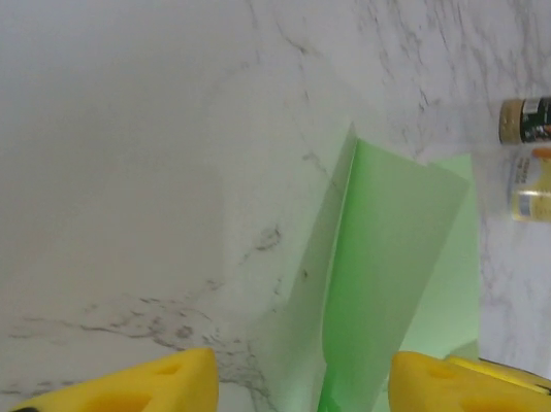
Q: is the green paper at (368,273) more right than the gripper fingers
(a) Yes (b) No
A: (a)
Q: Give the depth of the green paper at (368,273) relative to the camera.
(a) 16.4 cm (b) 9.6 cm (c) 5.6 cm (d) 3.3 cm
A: (a)
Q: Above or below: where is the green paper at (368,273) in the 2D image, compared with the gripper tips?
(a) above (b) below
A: (a)
